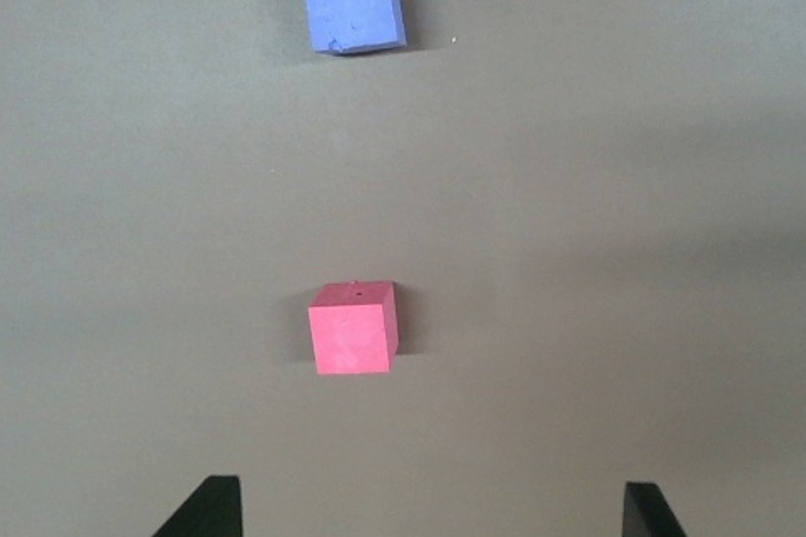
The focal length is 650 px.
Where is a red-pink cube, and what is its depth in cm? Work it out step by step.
Position in the image: (352, 316)
Edge pixels: (350, 282), (357, 372)
Apparent size = sqrt((357 - 350)^2 + (372 - 282)^2) = 90 px
Real size: about 7.8 cm
Depth = focal length * real size / apparent size = 650 * 7.8 / 90 = 56.3 cm
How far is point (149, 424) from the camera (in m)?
0.610
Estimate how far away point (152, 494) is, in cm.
63.2
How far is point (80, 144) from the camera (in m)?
0.534
